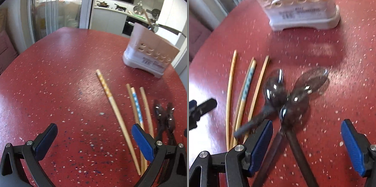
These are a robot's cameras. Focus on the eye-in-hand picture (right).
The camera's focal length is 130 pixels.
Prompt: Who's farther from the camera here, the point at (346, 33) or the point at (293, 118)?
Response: The point at (346, 33).

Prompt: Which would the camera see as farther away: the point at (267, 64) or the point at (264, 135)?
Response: The point at (267, 64).

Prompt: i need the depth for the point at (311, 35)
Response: 22.7 centimetres.

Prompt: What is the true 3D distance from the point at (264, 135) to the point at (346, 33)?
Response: 21.4 centimetres.

